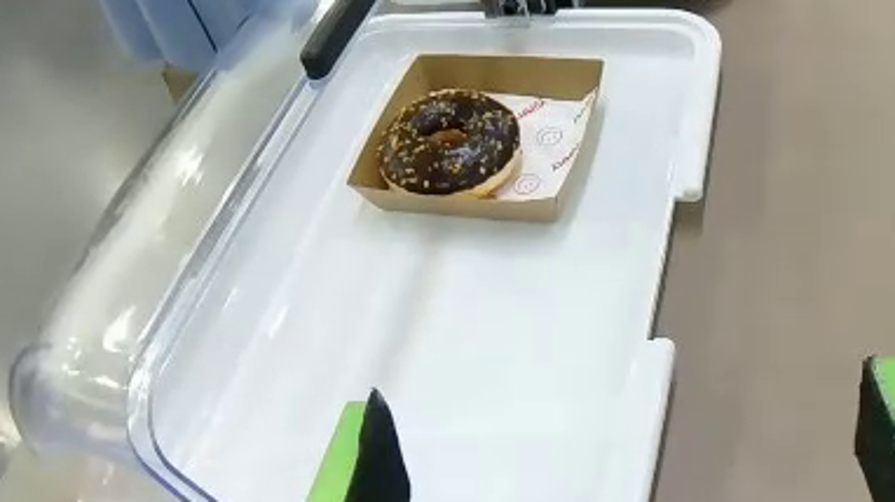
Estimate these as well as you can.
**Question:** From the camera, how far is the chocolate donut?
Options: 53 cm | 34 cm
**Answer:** 53 cm

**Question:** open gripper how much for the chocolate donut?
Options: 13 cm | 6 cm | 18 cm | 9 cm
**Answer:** 9 cm

